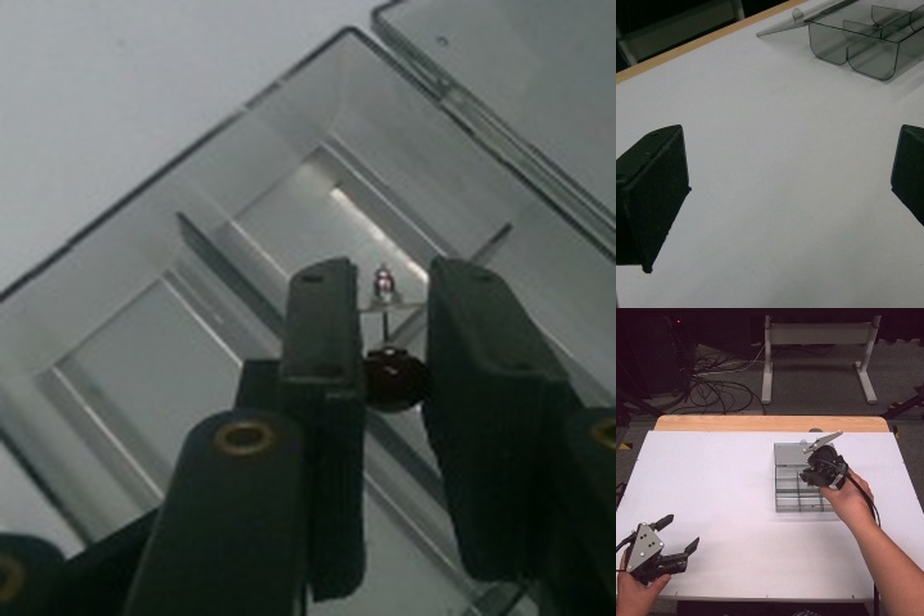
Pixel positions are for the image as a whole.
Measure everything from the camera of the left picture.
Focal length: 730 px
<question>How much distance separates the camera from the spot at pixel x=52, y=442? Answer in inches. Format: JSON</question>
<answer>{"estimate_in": 7.5}</answer>
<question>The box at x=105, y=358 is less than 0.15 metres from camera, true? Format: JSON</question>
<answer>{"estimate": false}</answer>
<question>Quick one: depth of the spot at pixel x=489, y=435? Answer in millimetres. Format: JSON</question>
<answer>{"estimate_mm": 77}</answer>
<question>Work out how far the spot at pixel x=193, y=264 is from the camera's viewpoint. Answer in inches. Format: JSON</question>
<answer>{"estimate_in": 8.0}</answer>
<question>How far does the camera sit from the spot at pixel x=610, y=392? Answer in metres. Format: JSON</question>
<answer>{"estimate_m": 0.189}</answer>
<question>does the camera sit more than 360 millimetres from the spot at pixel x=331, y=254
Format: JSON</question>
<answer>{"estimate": false}</answer>
